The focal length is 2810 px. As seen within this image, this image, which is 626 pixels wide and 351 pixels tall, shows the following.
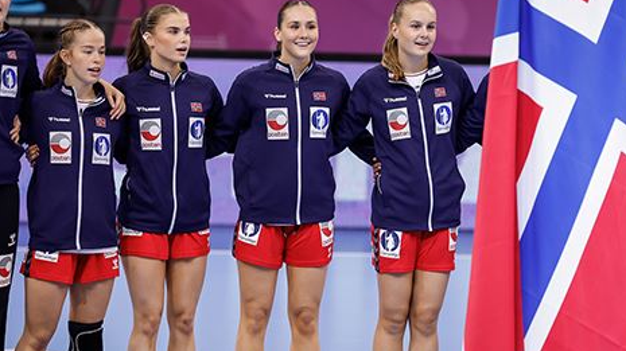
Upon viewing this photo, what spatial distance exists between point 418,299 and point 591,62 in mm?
4580

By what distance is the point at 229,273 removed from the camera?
929 inches

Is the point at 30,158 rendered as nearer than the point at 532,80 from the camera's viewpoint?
No

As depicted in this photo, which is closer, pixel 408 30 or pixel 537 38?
pixel 537 38

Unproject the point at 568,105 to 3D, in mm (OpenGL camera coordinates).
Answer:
(830, 227, -9110)

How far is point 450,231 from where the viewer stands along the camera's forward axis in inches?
530

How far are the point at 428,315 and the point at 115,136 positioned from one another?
1.72 m

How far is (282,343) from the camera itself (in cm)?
1851

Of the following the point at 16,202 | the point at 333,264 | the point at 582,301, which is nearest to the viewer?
the point at 582,301

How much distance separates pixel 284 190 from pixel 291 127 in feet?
1.01

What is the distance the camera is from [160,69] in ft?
44.9

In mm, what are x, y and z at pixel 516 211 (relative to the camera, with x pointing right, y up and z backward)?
(665, -119, -9185)

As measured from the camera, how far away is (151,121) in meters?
13.5

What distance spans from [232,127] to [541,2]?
4.74 m

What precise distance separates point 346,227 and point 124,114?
1528 centimetres

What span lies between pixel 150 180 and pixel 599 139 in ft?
15.5

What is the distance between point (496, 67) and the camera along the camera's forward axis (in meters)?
9.36

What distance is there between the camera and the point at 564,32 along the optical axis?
361 inches

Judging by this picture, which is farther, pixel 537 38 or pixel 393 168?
pixel 393 168

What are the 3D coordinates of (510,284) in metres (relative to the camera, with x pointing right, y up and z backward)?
(0.64, -0.35, -9.06)

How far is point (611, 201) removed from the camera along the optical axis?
8.92 metres

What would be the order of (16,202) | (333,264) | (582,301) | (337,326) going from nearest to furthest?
(582,301), (16,202), (337,326), (333,264)

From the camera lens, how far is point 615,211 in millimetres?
8895
